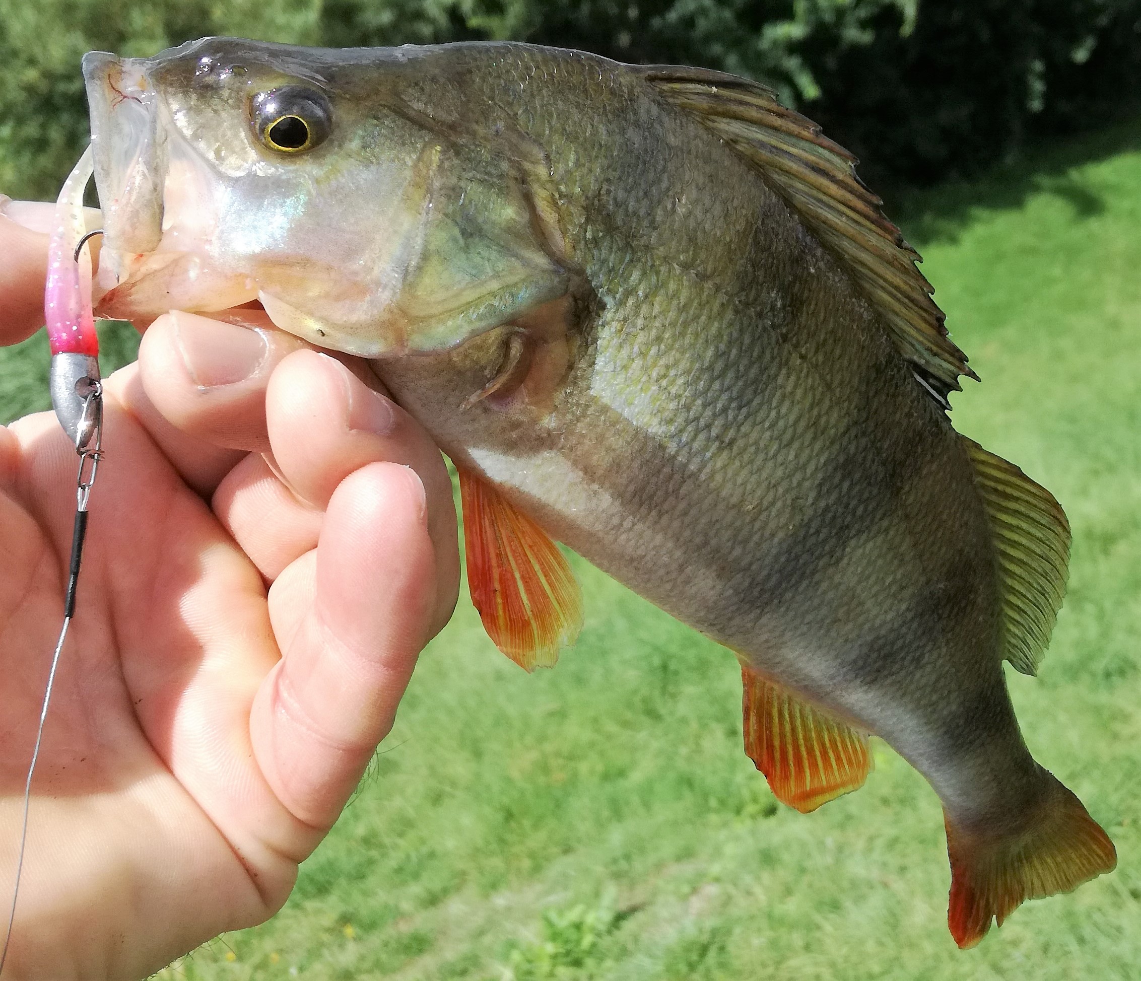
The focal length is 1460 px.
Question: dist the spot at pixel (614, 449) to the spot at pixel (662, 279) in inches? Roughly is fine. Number only.
Answer: 1

Question: How far does the pink lure tail lie from the point of view of this shot in inches? Roughly is fine. Number only.
Answer: 9

Question: What is the true 3D distance from the pink lure tail at (71, 270) to the spot at pixel (594, 331) in inches? Roughly is fine. Number only.
Answer: 3

Question: i need the depth for the spot at pixel (662, 279)
(in inches) Roughly is fine. Number only.
Answer: 9

